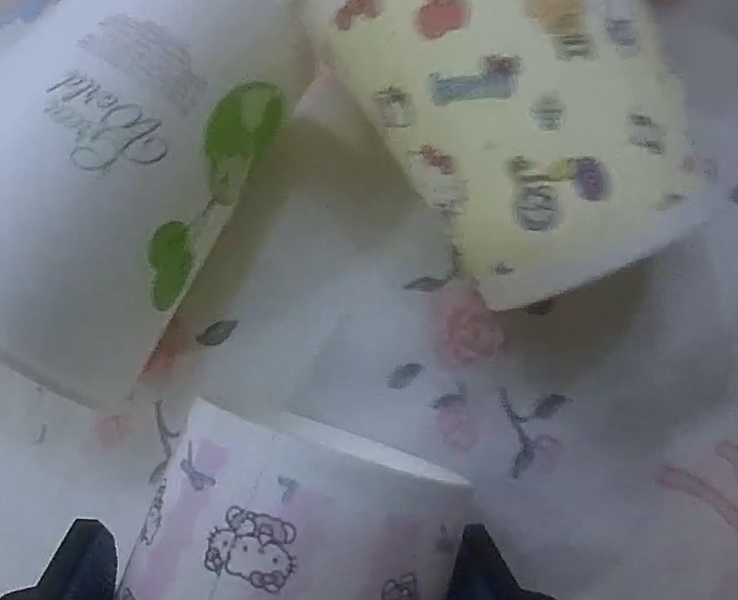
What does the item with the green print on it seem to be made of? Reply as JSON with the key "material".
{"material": "paper"}
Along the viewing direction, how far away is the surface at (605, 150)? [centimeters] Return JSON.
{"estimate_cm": 9.1}
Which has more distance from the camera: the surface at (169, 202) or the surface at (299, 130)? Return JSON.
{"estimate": "surface at (299, 130)"}
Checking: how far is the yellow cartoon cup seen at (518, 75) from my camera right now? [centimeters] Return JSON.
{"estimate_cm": 9.1}
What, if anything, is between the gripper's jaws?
A white and pink cup with a cartoon cat print is between the jaws.
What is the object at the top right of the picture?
It is a pale yellow cup with small colourful cartoon pictures on it.
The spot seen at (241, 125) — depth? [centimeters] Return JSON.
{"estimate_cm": 11.0}
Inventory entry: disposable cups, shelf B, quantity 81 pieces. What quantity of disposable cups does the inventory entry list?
The entry lists 81 pieces.
